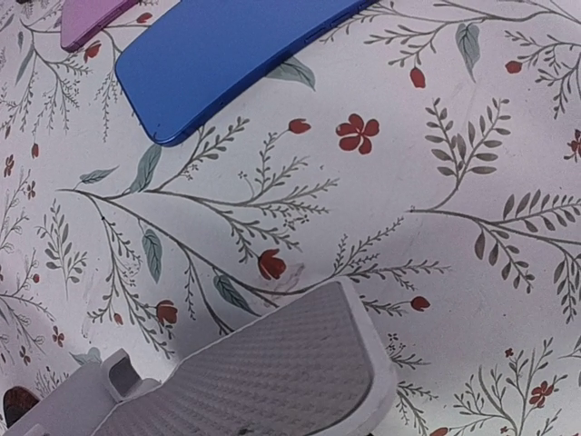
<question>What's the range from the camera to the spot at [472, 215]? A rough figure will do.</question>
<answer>4 inches.</answer>
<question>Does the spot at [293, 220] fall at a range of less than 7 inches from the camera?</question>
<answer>Yes.</answer>
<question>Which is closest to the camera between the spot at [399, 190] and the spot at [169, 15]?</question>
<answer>The spot at [399, 190].</answer>
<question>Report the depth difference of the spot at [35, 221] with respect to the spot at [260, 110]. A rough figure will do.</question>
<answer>1 inch.</answer>
